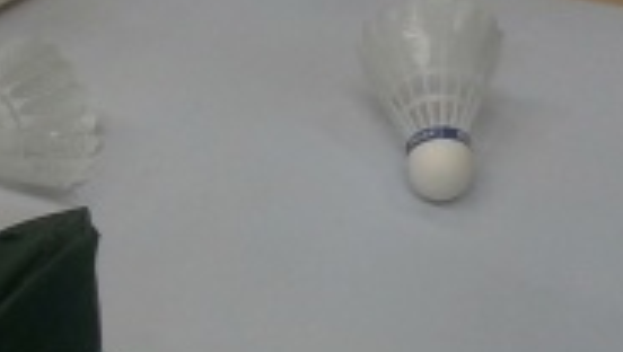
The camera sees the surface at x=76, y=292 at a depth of 8.2 centimetres.
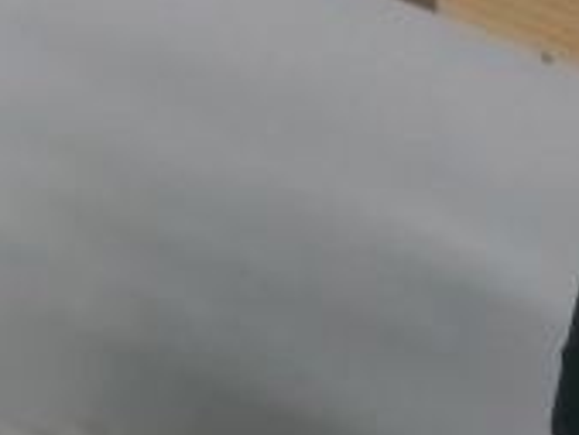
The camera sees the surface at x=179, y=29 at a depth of 17.9 centimetres.
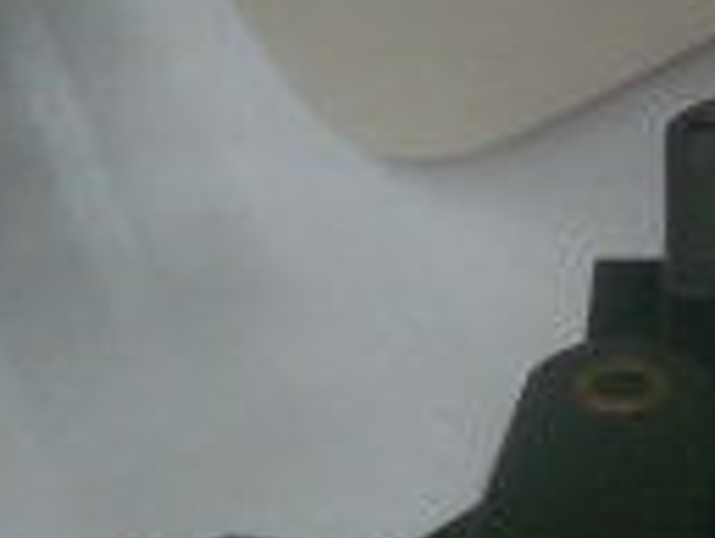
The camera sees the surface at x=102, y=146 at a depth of 28.8 centimetres.
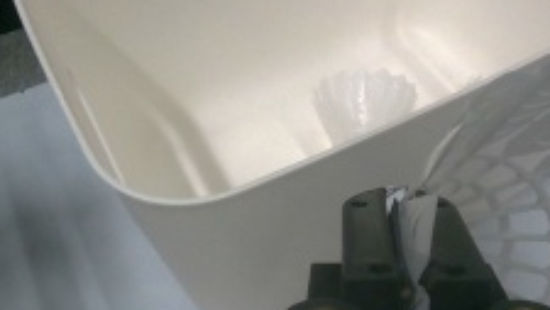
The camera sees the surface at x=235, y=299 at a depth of 22.9 centimetres.
